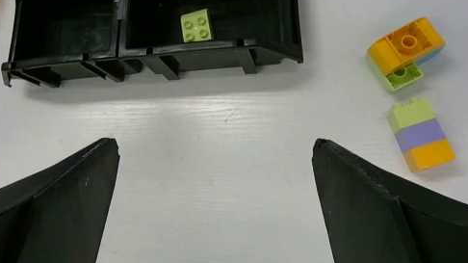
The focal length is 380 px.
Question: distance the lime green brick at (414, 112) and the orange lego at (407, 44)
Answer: 6.8 cm

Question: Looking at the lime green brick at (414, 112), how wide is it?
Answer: 2.1 cm

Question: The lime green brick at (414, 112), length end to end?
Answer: 3.9 cm

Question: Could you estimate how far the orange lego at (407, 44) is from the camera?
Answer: 36.3 cm

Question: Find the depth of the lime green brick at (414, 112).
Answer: 34.1 cm

